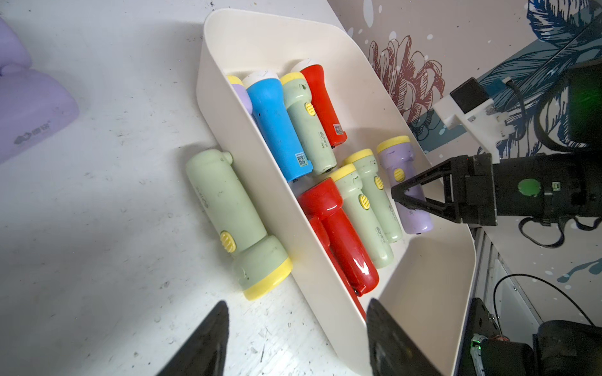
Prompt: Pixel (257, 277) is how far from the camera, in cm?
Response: 16.5

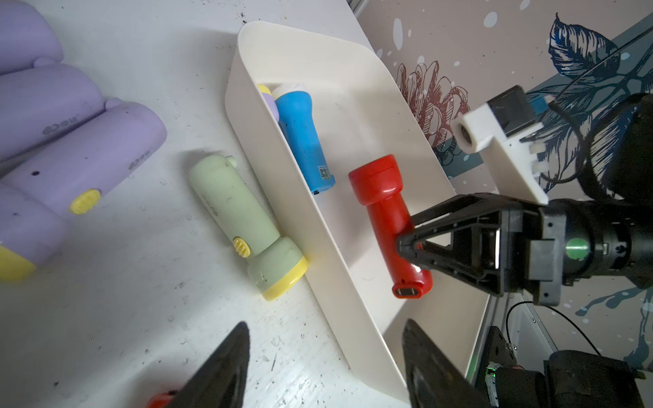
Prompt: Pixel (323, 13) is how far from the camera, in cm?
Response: 46.7

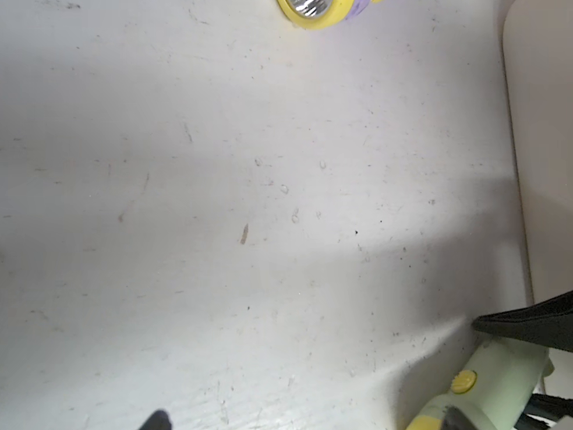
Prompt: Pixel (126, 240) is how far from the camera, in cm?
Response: 15.0

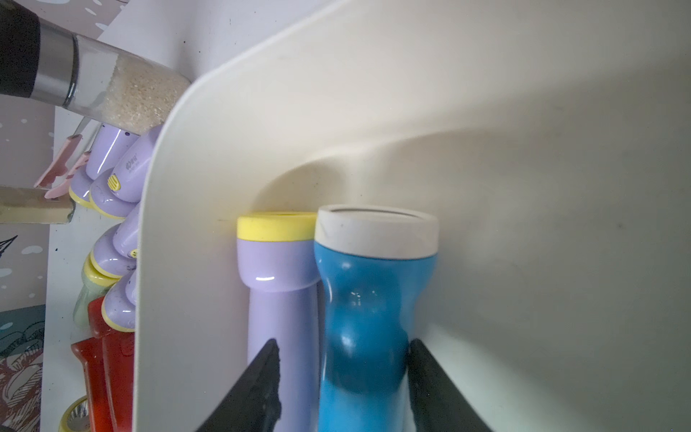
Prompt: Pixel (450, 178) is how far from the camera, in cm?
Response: 10.7

